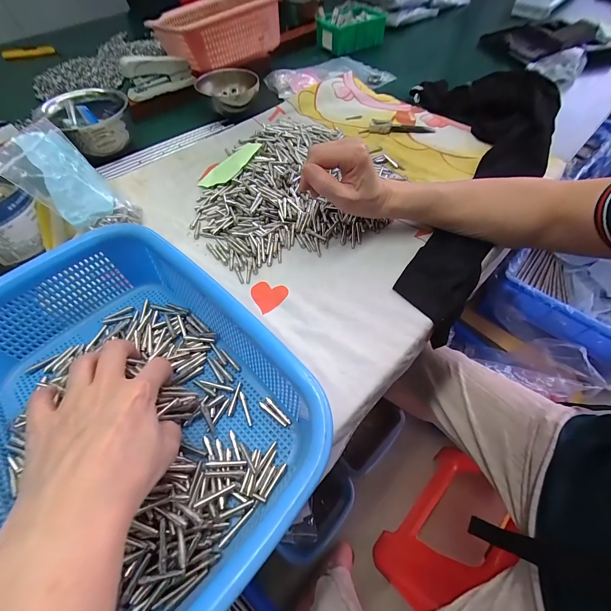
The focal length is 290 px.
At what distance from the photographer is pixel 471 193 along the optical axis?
1.005ft

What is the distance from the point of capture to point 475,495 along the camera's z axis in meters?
0.807

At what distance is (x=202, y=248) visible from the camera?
34.5 cm

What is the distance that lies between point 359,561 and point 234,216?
911 mm

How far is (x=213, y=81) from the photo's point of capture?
503 mm

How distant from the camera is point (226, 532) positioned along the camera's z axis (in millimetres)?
196

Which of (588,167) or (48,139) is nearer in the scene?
(48,139)

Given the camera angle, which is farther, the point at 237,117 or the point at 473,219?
the point at 237,117

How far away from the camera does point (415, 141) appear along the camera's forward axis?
17.73 inches

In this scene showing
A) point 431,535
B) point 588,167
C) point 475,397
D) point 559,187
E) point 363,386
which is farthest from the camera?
point 588,167

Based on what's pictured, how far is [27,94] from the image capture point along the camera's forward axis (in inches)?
22.62

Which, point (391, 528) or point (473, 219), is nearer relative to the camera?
point (473, 219)

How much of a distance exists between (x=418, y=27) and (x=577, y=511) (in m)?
1.037

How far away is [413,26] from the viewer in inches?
28.38

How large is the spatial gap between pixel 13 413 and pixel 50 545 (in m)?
0.191

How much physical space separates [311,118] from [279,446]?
19.93 inches

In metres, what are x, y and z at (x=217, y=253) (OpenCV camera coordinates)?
(-0.105, -0.062, 0.339)

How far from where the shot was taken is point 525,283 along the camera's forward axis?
32.32 inches

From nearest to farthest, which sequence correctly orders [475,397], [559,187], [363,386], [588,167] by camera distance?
[363,386] < [559,187] < [475,397] < [588,167]

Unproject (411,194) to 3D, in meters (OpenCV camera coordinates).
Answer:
(0.114, -0.120, 0.308)

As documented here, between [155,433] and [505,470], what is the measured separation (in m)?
0.489

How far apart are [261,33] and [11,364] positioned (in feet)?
2.023

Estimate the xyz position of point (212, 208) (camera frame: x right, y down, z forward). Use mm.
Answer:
(-121, -126, 373)
